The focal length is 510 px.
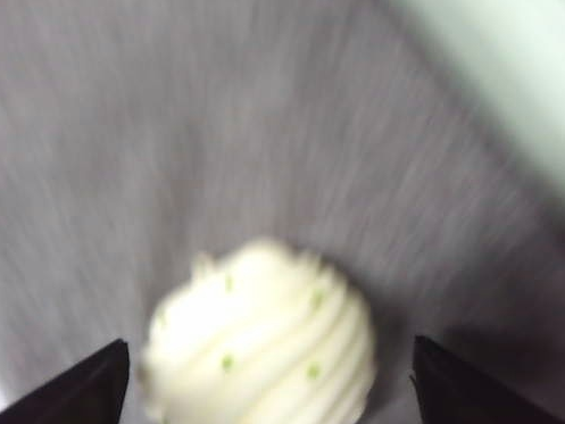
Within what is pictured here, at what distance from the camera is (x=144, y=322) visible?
14.0 cm

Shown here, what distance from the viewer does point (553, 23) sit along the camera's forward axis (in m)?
0.09

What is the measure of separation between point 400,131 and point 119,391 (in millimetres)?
98

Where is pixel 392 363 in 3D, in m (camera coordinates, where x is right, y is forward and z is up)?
(0.029, 0.133, -0.039)

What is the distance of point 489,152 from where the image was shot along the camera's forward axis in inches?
5.51

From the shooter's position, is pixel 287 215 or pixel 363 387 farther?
pixel 287 215

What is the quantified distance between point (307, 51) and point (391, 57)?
23mm

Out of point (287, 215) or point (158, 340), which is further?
point (287, 215)

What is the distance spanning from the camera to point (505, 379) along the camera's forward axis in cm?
13.1

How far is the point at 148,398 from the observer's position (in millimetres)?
115

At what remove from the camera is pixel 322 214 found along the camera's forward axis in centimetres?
14.0

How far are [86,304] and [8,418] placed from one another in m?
0.06

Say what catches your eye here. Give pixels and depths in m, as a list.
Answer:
- ribbed bun (259, 359): 0.112 m

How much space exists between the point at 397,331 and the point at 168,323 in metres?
0.06

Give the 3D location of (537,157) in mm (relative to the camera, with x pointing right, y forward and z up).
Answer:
(58, 120, 12)

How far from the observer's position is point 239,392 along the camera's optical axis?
0.11 meters

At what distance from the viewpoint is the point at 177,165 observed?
0.14 m
